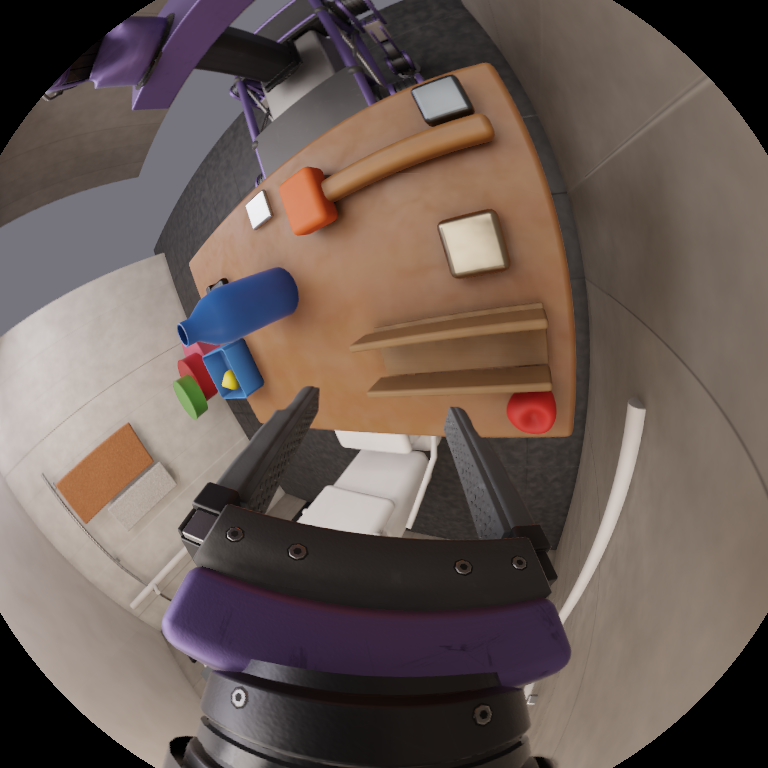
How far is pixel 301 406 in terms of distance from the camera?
0.444ft

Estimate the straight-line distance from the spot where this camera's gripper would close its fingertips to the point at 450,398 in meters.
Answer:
0.156

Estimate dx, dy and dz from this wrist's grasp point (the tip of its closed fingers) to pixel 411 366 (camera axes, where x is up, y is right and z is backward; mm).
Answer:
(35, 31, -129)

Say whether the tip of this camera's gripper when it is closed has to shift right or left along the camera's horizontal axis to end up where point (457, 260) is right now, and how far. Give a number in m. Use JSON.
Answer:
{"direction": "right", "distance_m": 0.064}

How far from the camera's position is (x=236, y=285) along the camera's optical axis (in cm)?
25.9

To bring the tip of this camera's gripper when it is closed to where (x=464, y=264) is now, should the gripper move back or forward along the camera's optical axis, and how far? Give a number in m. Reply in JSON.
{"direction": "forward", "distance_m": 0.040}

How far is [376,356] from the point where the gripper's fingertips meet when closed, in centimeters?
16.2

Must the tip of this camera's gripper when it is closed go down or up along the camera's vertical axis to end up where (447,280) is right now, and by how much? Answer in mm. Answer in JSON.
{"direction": "up", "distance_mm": 113}

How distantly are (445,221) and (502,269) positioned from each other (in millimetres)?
63

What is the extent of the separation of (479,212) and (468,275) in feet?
0.187

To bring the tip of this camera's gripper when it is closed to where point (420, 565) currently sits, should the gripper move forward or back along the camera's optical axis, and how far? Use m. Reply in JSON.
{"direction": "back", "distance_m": 0.118}

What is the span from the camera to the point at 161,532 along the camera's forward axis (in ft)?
5.428

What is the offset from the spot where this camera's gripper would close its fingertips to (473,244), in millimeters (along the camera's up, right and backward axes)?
(132, 75, -27)

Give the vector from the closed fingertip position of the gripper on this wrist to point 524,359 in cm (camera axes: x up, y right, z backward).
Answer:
(3.9, 13.4, -6.4)

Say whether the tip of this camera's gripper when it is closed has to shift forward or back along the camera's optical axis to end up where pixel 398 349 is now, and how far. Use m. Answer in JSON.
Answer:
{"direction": "forward", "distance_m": 0.126}

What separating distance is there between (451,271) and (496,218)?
0.063 metres

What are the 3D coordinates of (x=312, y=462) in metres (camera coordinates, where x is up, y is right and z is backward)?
(-0.671, -0.611, -2.183)

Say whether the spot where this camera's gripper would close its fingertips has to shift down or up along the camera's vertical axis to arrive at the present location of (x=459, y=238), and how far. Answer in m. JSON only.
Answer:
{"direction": "up", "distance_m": 0.138}

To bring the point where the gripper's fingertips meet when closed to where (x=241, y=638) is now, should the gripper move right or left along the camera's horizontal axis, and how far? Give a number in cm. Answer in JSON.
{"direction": "left", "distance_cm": 2.3}

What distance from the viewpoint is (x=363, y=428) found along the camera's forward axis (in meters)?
0.402
